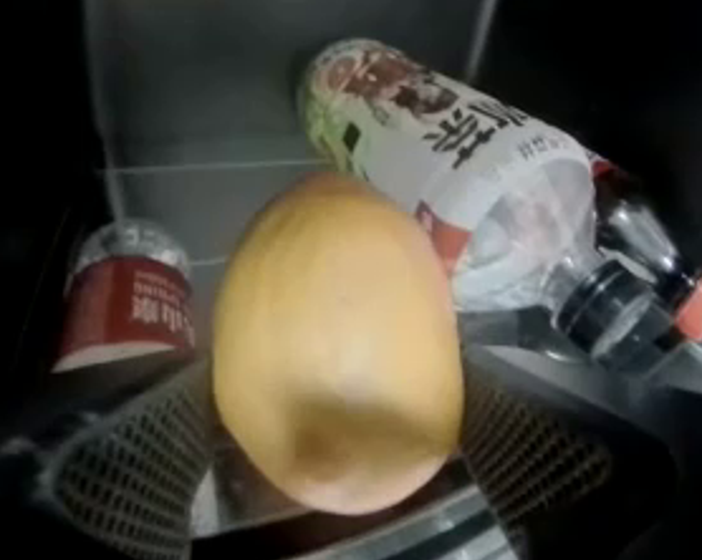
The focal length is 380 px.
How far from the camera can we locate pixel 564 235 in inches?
5.38

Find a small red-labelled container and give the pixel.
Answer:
(124,288)

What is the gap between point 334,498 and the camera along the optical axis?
89mm

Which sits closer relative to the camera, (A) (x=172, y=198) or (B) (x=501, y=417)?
(B) (x=501, y=417)

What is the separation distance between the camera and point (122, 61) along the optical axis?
193 millimetres

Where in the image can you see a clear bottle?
(458, 180)

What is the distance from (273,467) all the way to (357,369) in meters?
0.034

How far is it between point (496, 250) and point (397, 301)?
0.216 ft

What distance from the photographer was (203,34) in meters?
0.197

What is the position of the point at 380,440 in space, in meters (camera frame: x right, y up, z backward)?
(0.007, -0.037, -0.089)

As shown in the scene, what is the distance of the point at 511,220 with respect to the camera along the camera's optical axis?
129 mm

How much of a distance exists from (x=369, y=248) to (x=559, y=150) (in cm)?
8.9

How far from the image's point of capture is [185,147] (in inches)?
9.59

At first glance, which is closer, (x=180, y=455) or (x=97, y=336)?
(x=180, y=455)

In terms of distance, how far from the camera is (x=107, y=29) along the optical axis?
0.176 metres

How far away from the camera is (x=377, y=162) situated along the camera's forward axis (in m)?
0.159

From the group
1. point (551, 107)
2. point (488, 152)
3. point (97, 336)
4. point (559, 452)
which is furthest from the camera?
point (551, 107)

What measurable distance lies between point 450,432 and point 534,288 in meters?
0.075

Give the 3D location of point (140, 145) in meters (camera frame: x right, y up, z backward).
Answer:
(-0.148, 0.087, -0.233)
